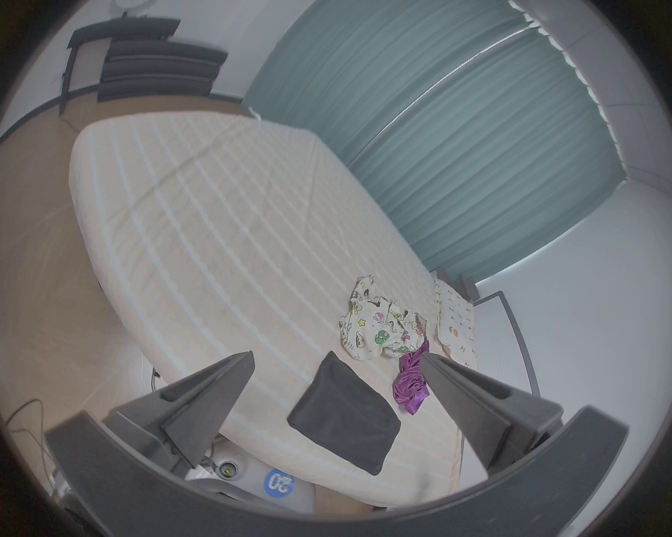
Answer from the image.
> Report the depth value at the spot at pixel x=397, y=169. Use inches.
It's roughly 56.1 inches from the lens.
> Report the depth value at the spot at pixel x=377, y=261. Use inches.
It's roughly 34.0 inches from the lens.
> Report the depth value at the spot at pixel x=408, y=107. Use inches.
It's roughly 43.8 inches from the lens.
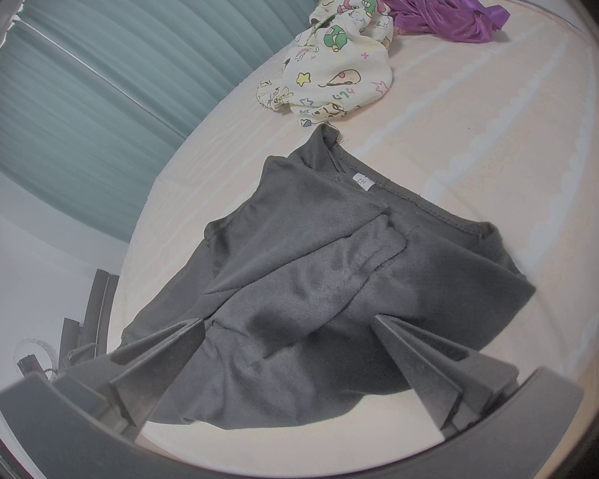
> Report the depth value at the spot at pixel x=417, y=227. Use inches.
It's roughly 4.2 inches from the lens.
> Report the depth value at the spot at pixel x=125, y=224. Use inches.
It's roughly 62.5 inches from the lens.
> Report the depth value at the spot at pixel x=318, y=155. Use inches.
It's roughly 6.4 inches from the lens.
